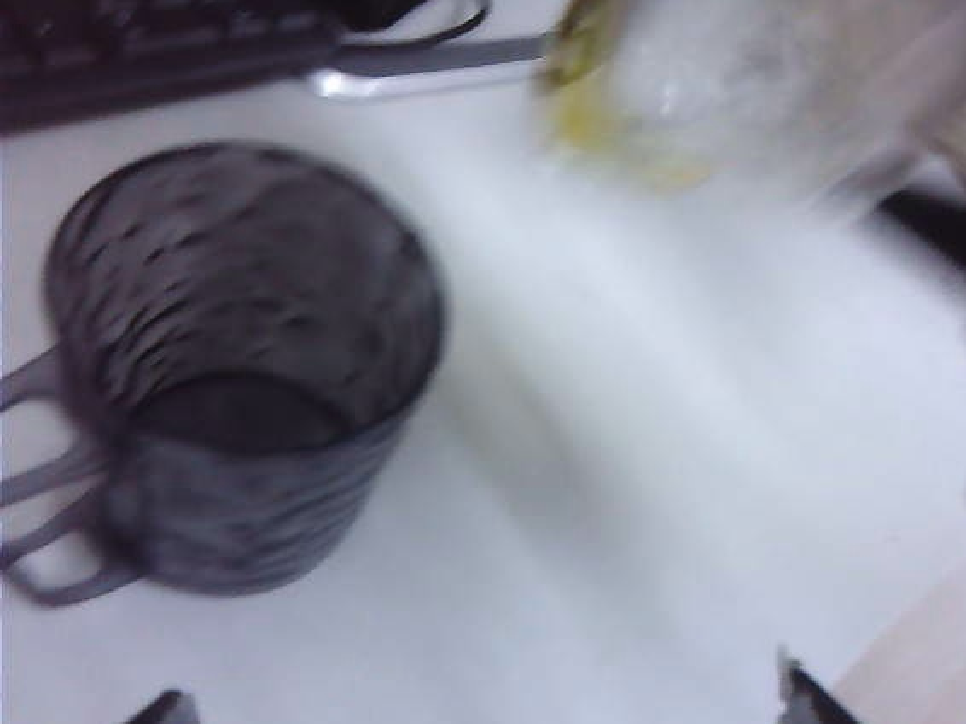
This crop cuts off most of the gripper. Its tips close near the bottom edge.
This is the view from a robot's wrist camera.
* **the black keyboard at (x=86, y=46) horizontal side vs hand:** left
* **the dark cup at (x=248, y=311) horizontal side vs hand:** left
* **the black keyboard vertical misalignment, end effector frame (cm; count up as positive):** +5.5
